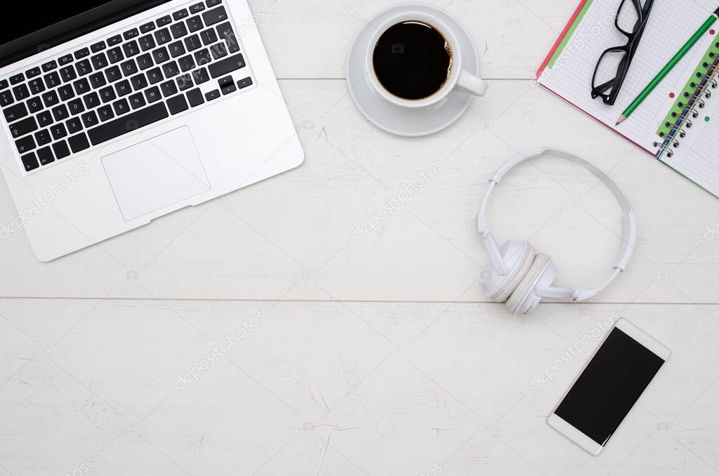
Query: For this image, determine the depth of the white coffee cup at column 453, row 76. I need it in cm. Roughly is fine. Tell me briefly.
Result: Estimated at 62 centimeters.
Query: From the camera, how far is the headphone headband? I need it in cm. Roughly is fine. Answer in a sentence.
Result: Its depth is about 68 centimeters.
Query: Camera distance of the white headphone? I need it in cm. Roughly is fine. Tell me briefly.
Result: About 63 centimeters.
